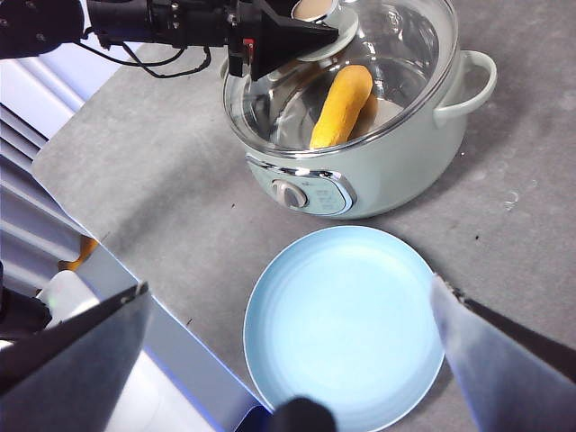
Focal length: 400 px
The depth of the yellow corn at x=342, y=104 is 0.44 metres.
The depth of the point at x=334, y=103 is 0.44 metres.
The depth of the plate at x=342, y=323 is 0.41 metres.
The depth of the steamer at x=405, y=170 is 0.38 metres.
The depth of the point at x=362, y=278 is 0.42 metres.
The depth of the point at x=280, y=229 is 0.50 metres.
